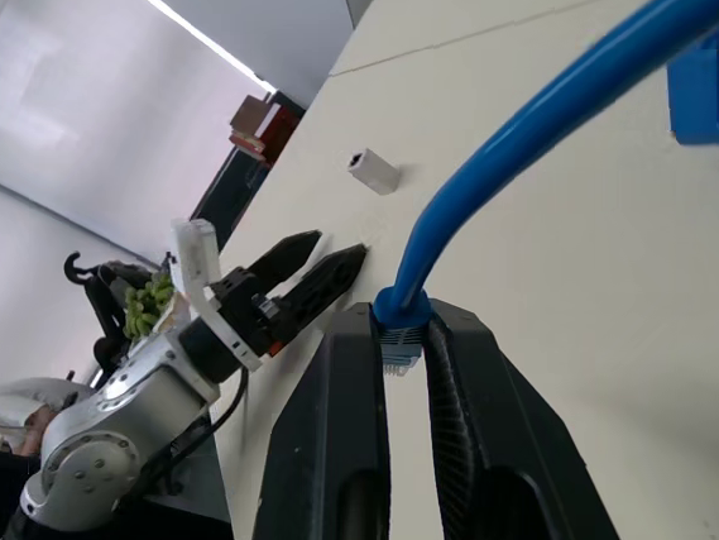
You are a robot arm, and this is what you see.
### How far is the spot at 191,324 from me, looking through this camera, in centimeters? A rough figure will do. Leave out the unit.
33

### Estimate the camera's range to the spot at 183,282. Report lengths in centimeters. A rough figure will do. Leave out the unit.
31

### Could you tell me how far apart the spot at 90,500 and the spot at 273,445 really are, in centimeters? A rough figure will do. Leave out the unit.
29

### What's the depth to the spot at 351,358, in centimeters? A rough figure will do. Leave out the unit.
7

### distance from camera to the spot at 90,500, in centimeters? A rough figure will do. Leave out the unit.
29

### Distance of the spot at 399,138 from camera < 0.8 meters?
Yes

